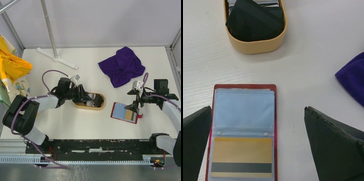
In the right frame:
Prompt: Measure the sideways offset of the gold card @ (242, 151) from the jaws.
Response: 2.3 cm left

